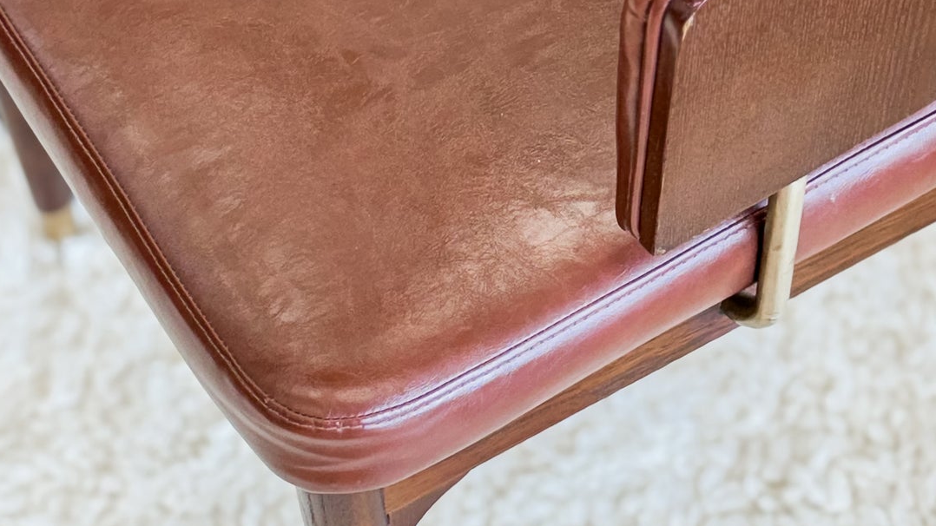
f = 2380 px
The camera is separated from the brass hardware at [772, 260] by 1.33 meters.
